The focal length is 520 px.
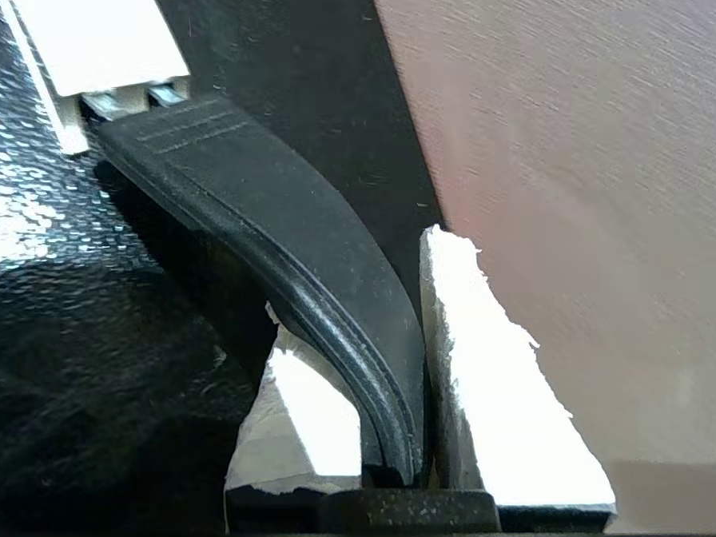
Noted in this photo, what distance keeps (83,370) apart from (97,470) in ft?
0.078

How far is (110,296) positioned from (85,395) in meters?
0.024

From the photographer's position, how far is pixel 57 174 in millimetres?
121

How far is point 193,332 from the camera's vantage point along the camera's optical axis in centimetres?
13.4

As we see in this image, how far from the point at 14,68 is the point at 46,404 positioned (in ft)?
0.261

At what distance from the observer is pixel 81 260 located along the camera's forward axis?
0.122 meters

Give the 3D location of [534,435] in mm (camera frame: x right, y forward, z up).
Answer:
(27, 80, -26)

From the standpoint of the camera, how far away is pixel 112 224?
4.92 inches

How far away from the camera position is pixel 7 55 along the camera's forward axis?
0.119 meters

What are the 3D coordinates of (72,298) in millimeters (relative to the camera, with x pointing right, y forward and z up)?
(-68, 120, -7)

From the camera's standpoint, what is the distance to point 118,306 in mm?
125

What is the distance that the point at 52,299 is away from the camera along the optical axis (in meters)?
0.118

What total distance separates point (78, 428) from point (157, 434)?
0.018 meters

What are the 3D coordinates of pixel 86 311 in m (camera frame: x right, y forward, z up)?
(-0.065, 0.122, -0.010)

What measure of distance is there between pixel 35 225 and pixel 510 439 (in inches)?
4.43

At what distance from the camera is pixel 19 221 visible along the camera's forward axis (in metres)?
0.117

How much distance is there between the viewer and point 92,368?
0.121 meters
